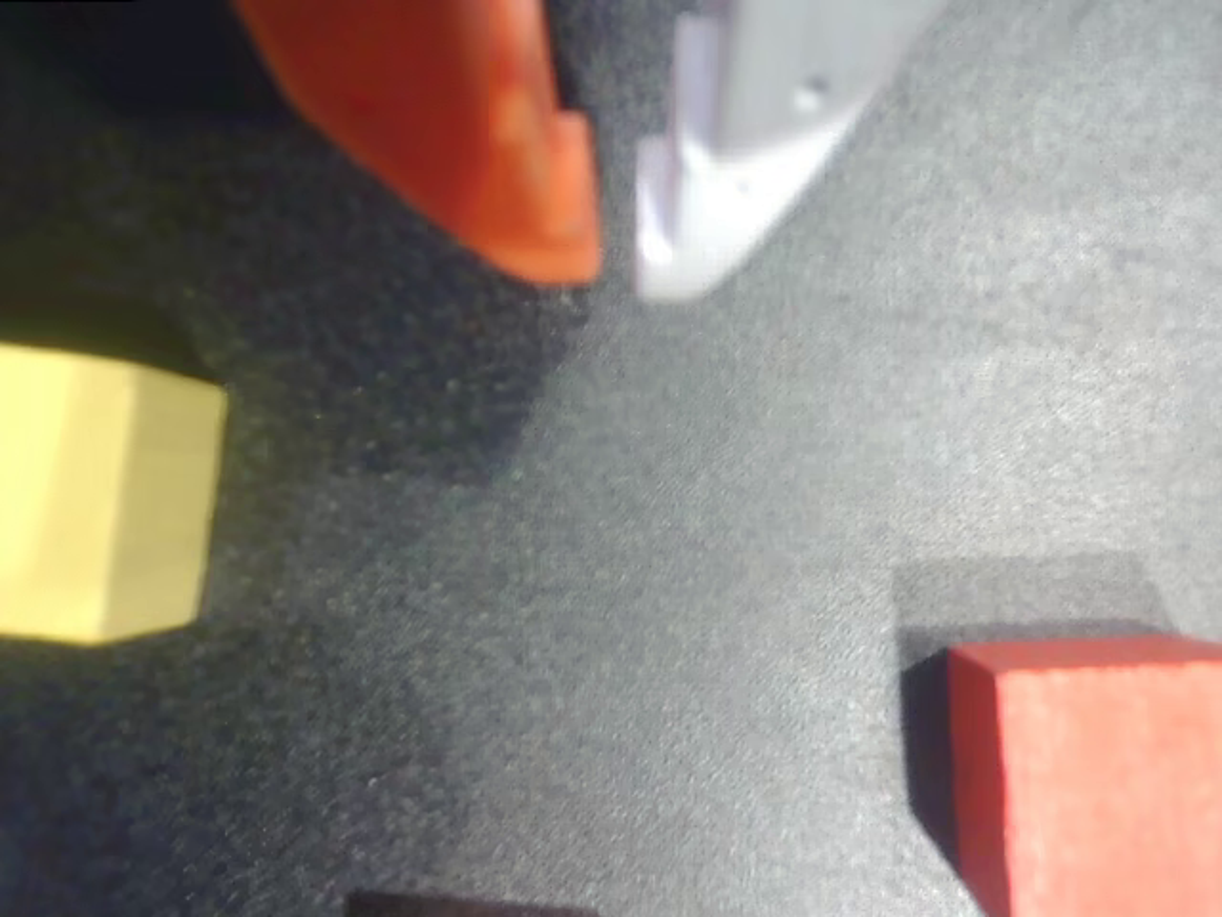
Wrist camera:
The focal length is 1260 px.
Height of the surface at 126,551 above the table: 27 millimeters.
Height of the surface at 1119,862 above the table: 31 millimeters.
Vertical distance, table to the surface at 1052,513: 0 millimeters.
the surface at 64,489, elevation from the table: 32 millimeters.
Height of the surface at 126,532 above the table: 28 millimeters.
